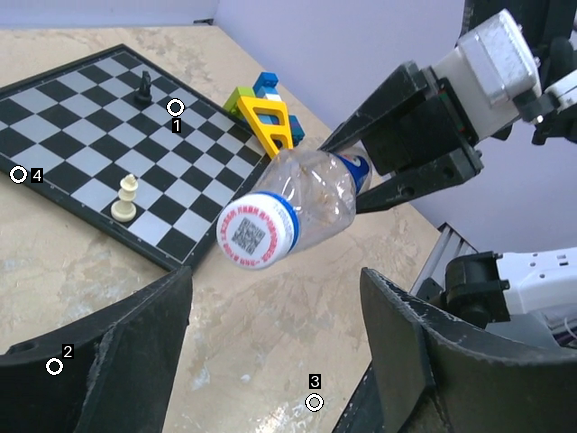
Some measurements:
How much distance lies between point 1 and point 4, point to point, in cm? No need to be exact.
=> Roughly 24 cm.
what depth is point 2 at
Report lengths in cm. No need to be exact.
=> It's 6 cm away.
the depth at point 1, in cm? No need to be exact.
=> Somewhere near 55 cm.
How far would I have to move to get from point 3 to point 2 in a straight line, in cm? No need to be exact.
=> It's about 38 cm.
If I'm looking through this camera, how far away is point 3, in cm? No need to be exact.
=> Estimated at 39 cm.
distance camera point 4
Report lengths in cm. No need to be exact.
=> Maybe 37 cm.
